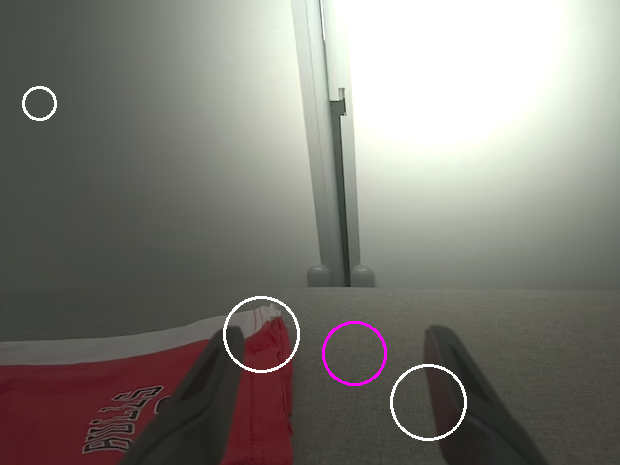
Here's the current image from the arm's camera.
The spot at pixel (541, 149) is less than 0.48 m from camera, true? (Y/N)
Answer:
N
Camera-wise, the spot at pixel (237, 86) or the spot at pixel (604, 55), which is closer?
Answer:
spot at pixel (604, 55)
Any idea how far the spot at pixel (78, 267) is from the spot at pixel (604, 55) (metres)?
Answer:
0.886
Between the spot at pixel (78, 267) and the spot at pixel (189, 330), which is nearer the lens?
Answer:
spot at pixel (189, 330)
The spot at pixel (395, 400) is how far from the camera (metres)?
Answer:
0.243
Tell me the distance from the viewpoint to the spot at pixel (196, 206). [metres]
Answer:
0.752
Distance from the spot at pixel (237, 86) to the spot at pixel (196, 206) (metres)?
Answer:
0.200
